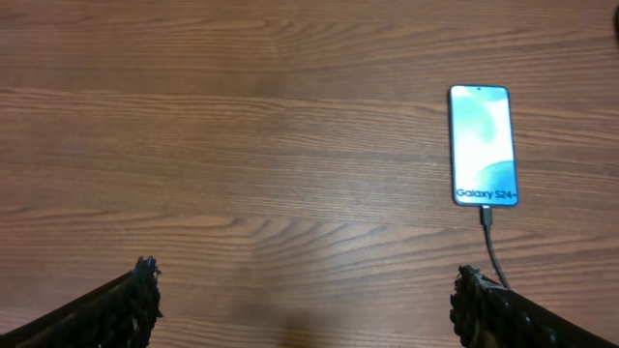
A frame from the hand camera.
How wide do my fingers need to spread to hold the phone? In centimeters, please. Spell it out. -> eight centimetres
Tell me how long the phone is, end to end. In centimeters, please. Spell it out. -> sixteen centimetres
